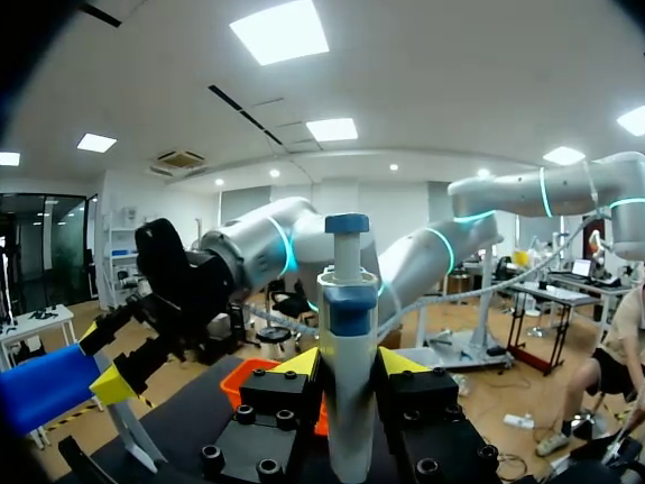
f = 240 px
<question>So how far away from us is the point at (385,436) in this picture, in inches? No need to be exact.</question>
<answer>14</answer>
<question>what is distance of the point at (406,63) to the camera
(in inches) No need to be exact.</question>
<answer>58</answer>
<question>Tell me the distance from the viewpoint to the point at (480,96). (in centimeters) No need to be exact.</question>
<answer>165</answer>
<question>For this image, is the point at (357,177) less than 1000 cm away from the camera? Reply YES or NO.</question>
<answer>YES.</answer>
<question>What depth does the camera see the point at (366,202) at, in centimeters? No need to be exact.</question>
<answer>516</answer>
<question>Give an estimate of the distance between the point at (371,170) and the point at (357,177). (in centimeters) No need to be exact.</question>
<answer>72</answer>
